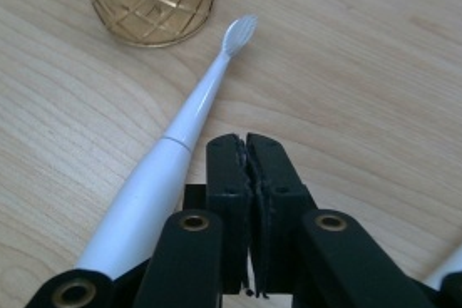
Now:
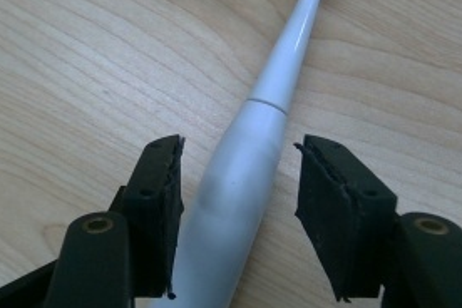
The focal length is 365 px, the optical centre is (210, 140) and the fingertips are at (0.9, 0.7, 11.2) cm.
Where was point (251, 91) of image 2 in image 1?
[165, 132]
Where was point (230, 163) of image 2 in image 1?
[138, 184]
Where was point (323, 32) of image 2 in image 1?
[231, 95]
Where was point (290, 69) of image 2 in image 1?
[197, 116]
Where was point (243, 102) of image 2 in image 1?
[157, 140]
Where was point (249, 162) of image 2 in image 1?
[154, 184]
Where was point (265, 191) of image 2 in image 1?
[165, 206]
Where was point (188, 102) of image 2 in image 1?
[117, 143]
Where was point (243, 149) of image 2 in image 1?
[151, 174]
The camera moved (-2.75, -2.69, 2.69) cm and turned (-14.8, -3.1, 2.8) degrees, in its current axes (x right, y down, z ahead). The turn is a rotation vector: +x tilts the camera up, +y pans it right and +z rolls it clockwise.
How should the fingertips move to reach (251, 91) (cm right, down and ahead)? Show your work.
Match in image 1: (165, 132)
Lens distortion: small
With the camera's turn undone = (165, 132) rotated by (14.8, 3.1, -2.8) degrees = (181, 37)
Disparity in x = 181 - 251 = -70 px
Pixels from centre = 181 - 210 = -29 px
Depth = (focal length * move right - pixels from centre * move ahead) / disparity = (365 * (-2.75) - (-29) * 2.69) / (-70) = (-1003.75 - (-78.01)) / (-70) = -925.74 / (-70) = 13.2 cm
Right of the camera = (x - centre x) * depth / focal length = (251 - 210) * 13.2 / 365 = 1.5 cm
Down from the camera = (y - centre y) * depth / focal length = (91 - 140) * 13.2 / 365 = -1.8 cm
Offset = (right, down, depth) - fingertips = (1.5, -1.8, 13.2) - (0.9, 0.7, 11.2) = (0.6, -2.5, 2.0) cm
If I closed now, would that point be between the fingertips? no
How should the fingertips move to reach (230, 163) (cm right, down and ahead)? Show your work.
Match in image 1: (138, 184)
Lens distortion: small
With the camera's turn undone = (138, 184) rotated by (14.8, 3.1, -2.8) degrees = (158, 92)
Disparity in x = 158 - 230 = -72 px
Pixels from centre = 158 - 210 = -52 px
Depth = (focal length * move right - pixels from centre * move ahead) / disparity = (365 * (-2.75) - (-52) * 2.69) / (-72) = (-1003.75 - (-139.88)) / (-72) = -863.87 / (-72) = 12.0 cm
Right of the camera = (x - centre x) * depth / focal length = (230 - 210) * 12.0 / 365 = 0.7 cm
Down from the camera = (y - centre y) * depth / focal length = (163 - 140) * 12.0 / 365 = 0.8 cm
Offset = (right, down, depth) - fingertips = (0.7, 0.8, 12.0) - (0.9, 0.7, 11.2) = (-0.2, 0.1, 0.8) cm
If I closed now, would that point be between the fingertips? maybe
